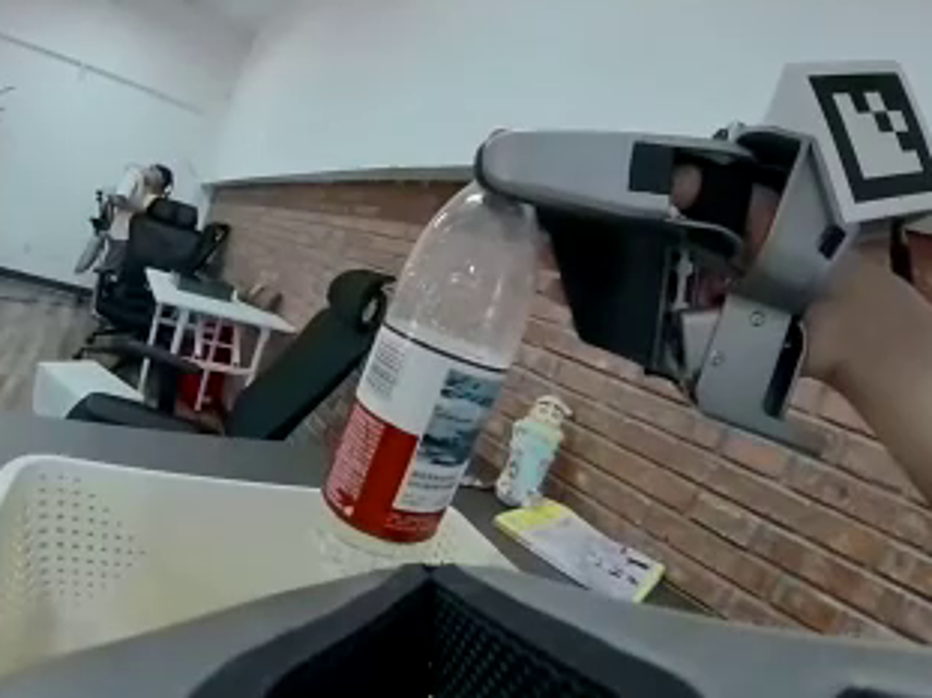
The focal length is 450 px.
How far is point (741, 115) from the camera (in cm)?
61.5
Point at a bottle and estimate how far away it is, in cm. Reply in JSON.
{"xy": [460, 304], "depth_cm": 18.9}
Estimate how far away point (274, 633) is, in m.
0.071
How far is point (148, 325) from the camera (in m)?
2.450
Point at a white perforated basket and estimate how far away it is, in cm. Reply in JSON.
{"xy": [73, 555], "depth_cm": 27.0}
